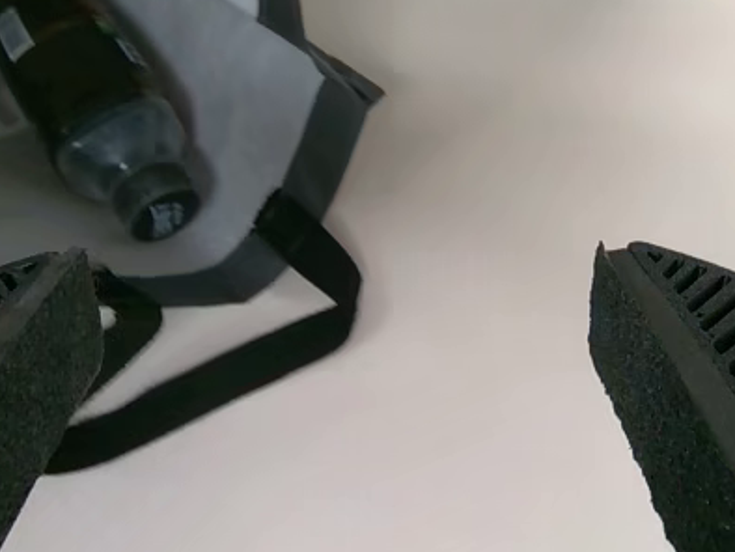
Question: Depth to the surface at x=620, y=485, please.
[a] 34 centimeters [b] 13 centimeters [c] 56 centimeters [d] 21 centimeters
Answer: [a] 34 centimeters

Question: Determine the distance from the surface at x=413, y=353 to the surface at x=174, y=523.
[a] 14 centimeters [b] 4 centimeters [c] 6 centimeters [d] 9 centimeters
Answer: [a] 14 centimeters

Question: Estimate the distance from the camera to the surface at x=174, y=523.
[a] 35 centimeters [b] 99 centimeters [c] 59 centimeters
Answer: [a] 35 centimeters

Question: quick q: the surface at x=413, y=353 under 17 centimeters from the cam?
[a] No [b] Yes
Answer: [a] No

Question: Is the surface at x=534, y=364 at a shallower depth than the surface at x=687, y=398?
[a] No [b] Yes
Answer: [a] No

